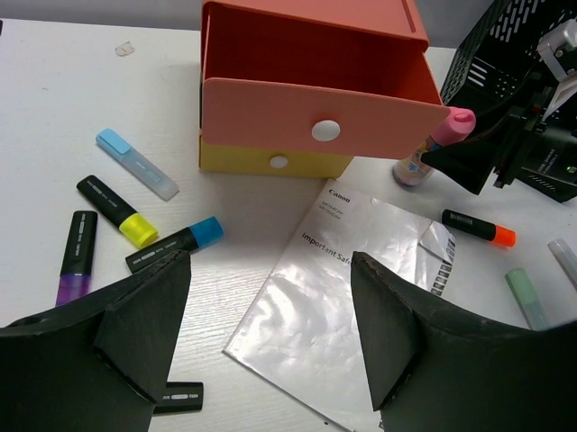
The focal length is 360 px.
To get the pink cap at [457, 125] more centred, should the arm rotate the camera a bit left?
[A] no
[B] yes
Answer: A
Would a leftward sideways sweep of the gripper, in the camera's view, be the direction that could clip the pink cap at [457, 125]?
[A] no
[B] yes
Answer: A
